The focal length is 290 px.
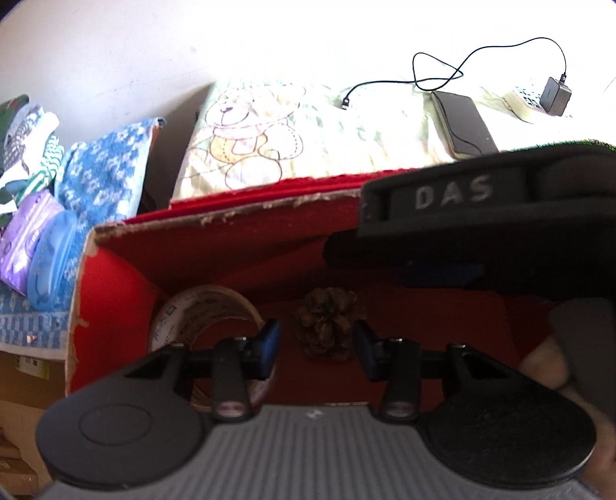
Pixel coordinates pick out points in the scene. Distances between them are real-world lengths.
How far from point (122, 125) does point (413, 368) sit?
0.679 metres

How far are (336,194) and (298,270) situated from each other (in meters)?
0.067

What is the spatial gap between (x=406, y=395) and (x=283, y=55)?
1.785ft

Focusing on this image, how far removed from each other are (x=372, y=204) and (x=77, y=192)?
0.493m

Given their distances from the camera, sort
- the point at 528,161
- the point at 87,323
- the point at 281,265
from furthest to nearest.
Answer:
1. the point at 281,265
2. the point at 87,323
3. the point at 528,161

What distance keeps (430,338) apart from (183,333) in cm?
19.0

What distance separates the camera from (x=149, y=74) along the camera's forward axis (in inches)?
15.56

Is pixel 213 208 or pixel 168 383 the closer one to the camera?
pixel 168 383

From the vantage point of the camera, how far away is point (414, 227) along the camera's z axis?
0.215ft

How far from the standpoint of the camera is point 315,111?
14.17 inches

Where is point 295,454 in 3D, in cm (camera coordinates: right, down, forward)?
(-0.4, 3.9, 4.6)

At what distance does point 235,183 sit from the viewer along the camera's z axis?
0.296 metres

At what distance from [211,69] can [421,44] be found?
400 mm

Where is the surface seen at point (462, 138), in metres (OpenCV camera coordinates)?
(0.190, -0.154, 0.320)

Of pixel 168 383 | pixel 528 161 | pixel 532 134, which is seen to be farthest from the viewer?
pixel 532 134

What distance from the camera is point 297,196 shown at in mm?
120

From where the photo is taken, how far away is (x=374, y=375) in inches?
3.84

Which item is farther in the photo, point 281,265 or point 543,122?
point 543,122

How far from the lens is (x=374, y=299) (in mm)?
224

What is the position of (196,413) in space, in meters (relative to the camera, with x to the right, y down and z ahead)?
(-0.028, 0.037, 0.055)

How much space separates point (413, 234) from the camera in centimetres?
6.7

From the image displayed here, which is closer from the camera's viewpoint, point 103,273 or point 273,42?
point 103,273

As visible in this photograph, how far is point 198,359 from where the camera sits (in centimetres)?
9.0
